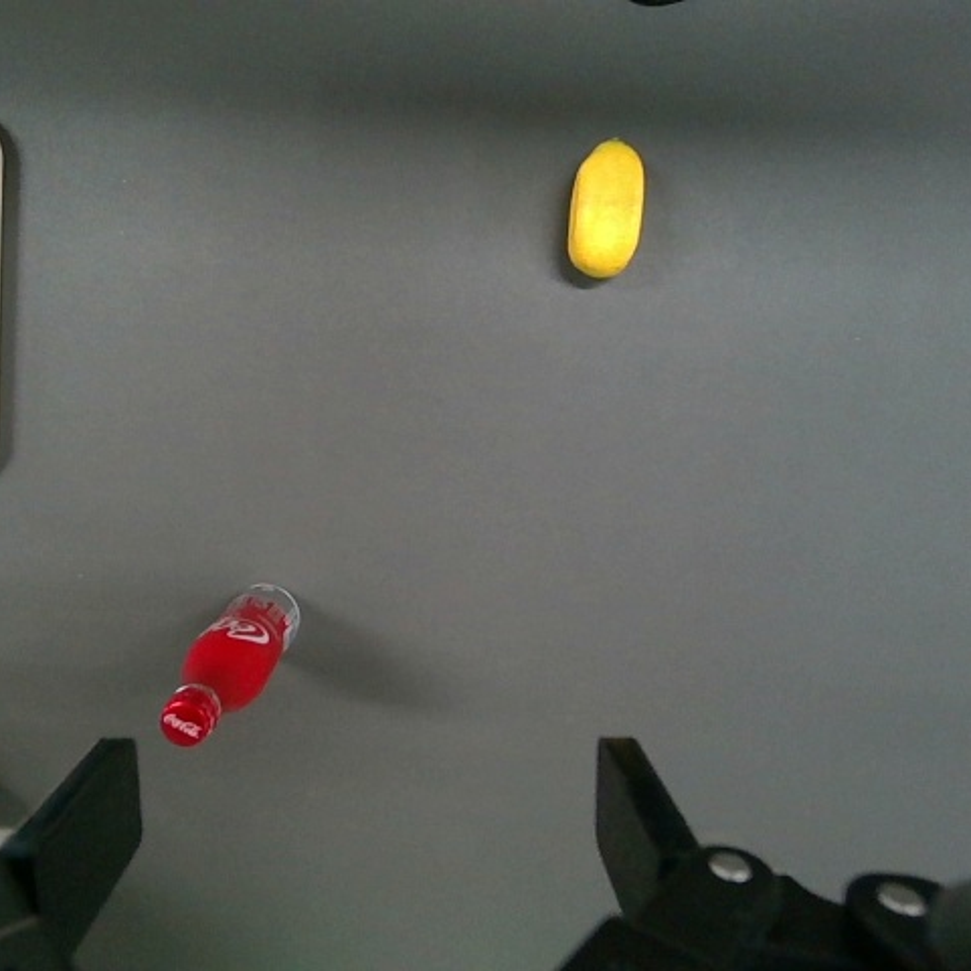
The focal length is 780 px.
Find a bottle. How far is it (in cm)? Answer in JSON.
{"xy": [233, 656], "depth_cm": 45.3}
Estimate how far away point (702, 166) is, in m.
0.533
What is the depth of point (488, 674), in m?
0.596
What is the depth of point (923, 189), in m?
0.530
